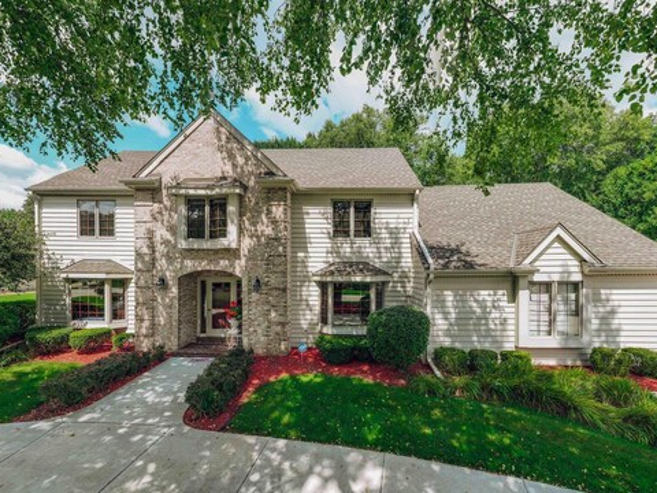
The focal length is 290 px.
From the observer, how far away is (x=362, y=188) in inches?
432

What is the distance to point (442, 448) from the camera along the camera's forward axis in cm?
548

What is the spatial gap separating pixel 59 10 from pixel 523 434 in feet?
40.0

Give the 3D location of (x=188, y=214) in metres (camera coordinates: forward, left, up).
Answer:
(10.46, 5.00, 1.15)

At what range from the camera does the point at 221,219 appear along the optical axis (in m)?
10.5

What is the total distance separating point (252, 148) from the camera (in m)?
10.5

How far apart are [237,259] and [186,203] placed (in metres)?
2.68

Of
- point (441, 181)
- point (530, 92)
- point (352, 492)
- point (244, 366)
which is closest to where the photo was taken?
point (352, 492)

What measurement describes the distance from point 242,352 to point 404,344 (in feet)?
17.2

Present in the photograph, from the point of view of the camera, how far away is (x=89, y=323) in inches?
481

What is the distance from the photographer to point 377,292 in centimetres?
1131

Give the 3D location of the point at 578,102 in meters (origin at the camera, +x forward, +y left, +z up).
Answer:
(7.01, -5.97, 3.46)

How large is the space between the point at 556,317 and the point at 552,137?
6129 millimetres

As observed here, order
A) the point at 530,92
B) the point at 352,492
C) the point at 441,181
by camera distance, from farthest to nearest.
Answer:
1. the point at 441,181
2. the point at 530,92
3. the point at 352,492

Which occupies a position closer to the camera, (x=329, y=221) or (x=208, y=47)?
(x=208, y=47)

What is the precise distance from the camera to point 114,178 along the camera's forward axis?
41.2 ft

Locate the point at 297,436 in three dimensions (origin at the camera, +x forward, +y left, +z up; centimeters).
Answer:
(593, 63, -382)

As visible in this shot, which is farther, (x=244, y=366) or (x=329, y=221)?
(x=329, y=221)

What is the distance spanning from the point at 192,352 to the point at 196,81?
869 centimetres

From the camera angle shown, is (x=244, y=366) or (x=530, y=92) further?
(x=244, y=366)

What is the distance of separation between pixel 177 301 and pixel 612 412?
1251 centimetres

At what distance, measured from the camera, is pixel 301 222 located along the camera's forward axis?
11.4 metres

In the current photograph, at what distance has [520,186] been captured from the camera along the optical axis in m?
15.1
